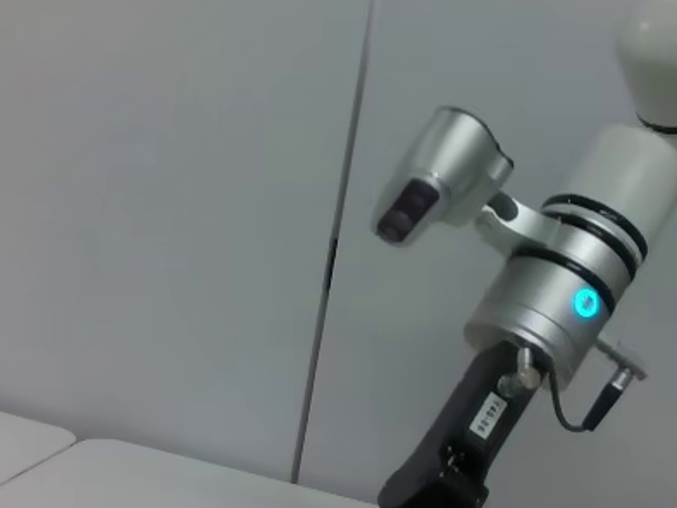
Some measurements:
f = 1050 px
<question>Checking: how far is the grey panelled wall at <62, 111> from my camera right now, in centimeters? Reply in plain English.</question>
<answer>From where the picture was taken, the grey panelled wall at <62, 111> is about 87.1 centimeters away.</answer>
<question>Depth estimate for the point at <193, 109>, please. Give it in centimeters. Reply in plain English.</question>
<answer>The point at <193, 109> appears at a camera distance of 84.8 centimeters.</answer>
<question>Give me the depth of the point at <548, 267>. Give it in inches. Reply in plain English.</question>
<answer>The z-distance from the camera to the point at <548, 267> is 22.0 inches.</answer>
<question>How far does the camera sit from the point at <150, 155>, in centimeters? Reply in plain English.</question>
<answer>From where the picture was taken, the point at <150, 155> is about 86.0 centimeters away.</answer>
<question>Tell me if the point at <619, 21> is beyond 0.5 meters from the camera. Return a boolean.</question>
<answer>true</answer>
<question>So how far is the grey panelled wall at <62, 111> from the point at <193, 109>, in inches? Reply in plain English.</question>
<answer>distance from the grey panelled wall at <62, 111> to the point at <193, 109> is roughly 4.6 inches</answer>
